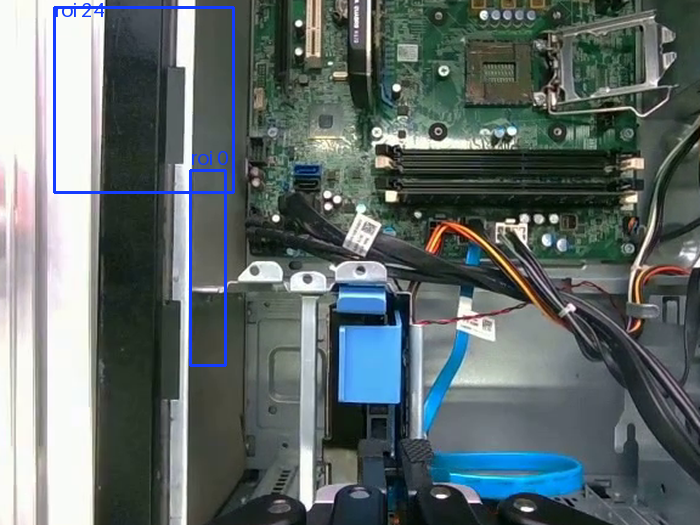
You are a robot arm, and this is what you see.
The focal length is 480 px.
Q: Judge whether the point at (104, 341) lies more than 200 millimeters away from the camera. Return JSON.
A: {"result": false}
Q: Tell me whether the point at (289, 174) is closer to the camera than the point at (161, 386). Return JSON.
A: {"result": false}
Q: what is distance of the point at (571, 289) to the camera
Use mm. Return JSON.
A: {"result_mm": 305}
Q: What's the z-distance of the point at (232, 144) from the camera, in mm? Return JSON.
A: {"result_mm": 277}
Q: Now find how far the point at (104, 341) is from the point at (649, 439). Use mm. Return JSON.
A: {"result_mm": 266}
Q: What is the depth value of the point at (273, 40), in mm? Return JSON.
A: {"result_mm": 318}
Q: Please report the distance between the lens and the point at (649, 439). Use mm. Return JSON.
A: {"result_mm": 250}
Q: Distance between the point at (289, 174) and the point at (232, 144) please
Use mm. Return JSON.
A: {"result_mm": 46}
